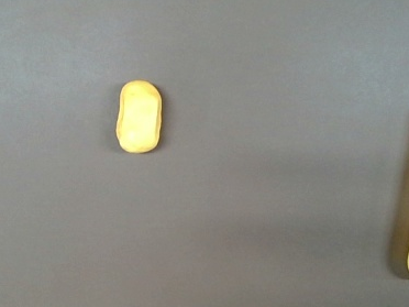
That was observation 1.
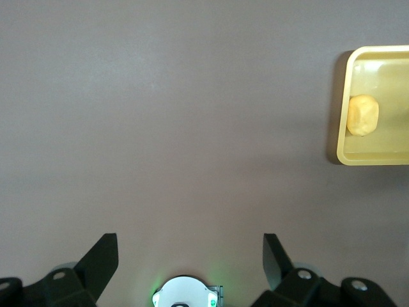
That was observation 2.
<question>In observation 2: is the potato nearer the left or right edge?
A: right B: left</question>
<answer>A</answer>
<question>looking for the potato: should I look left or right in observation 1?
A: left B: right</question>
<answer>A</answer>
